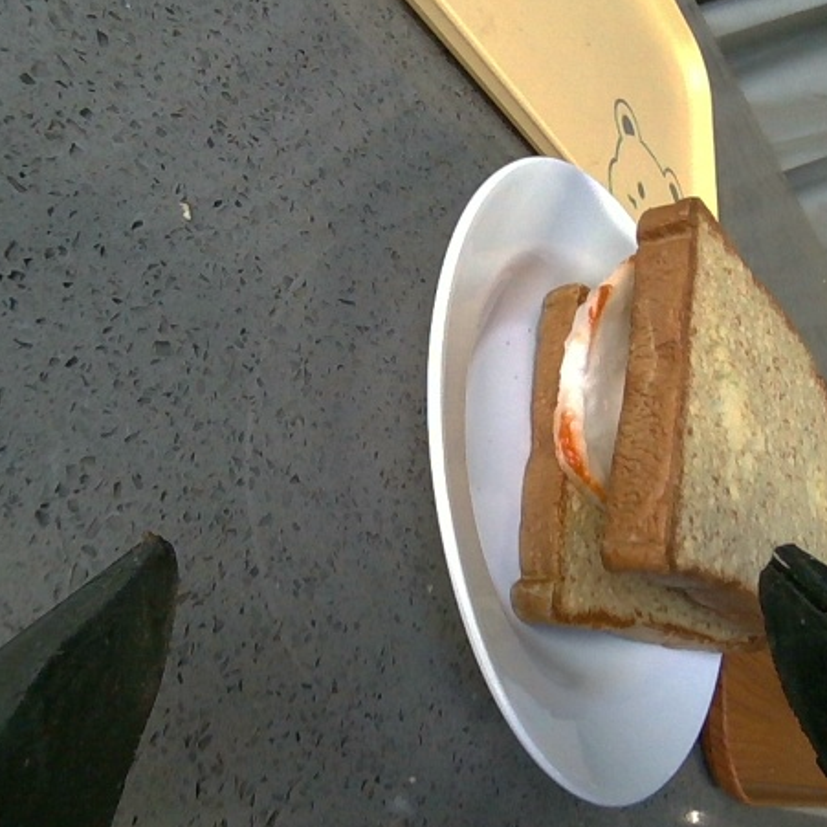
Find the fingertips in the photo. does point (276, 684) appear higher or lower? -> Lower.
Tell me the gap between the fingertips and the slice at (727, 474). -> ~13.9 centimeters.
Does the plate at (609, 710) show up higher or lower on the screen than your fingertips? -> Lower.
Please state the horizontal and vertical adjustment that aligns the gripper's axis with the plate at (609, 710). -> 5.6 centimeters right; 12.2 centimeters down.
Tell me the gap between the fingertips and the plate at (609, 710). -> ~15.1 centimeters.
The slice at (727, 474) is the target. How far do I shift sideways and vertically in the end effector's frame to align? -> 8.6 centimeters right; 5.2 centimeters down.
